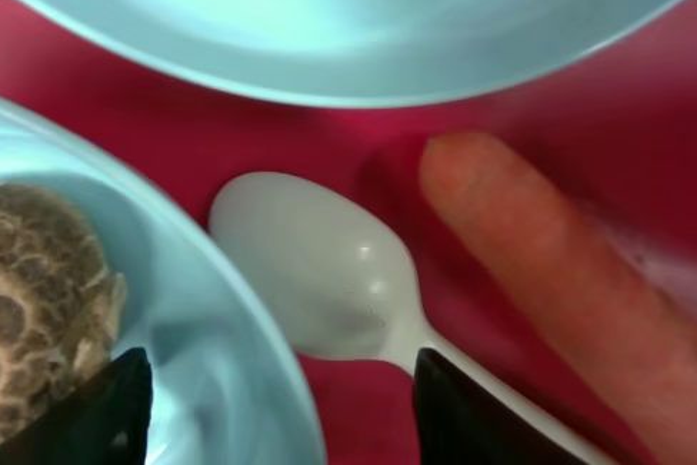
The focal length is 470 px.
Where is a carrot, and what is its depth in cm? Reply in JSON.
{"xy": [654, 365], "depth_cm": 9.7}
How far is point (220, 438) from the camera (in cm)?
9.9
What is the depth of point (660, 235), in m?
0.12
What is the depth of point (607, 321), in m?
0.09
